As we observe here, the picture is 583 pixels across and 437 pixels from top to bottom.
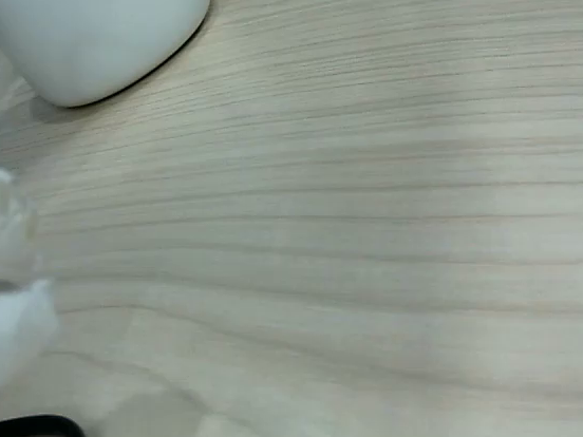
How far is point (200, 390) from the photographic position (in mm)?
108

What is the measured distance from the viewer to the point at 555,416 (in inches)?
3.06

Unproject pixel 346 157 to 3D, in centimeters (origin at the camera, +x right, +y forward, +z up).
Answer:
(1.2, 13.5, 1.3)

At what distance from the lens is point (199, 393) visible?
107 mm

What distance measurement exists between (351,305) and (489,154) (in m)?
0.04

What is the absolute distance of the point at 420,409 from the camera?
0.09 metres

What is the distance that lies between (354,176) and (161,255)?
0.05 m

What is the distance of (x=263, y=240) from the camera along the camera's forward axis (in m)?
0.13

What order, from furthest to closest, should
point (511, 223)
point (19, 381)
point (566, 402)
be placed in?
point (19, 381)
point (511, 223)
point (566, 402)

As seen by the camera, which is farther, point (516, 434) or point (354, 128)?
point (354, 128)

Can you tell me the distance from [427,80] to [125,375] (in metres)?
0.10

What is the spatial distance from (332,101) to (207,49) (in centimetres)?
7.3

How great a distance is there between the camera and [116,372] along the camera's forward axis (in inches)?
4.69

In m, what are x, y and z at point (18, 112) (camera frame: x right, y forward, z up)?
(-0.126, 0.257, 0.049)

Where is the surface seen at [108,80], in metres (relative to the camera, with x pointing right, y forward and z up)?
(-0.063, 0.202, 0.047)

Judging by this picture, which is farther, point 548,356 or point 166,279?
point 166,279

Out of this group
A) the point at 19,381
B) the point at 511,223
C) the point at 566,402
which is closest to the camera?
the point at 566,402

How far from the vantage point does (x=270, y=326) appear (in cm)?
11.1

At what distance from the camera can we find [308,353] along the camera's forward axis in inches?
4.09

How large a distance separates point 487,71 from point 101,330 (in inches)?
4.13

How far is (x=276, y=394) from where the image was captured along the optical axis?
3.97 inches

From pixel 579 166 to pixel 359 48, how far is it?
7.8cm

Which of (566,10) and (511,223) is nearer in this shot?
(511,223)
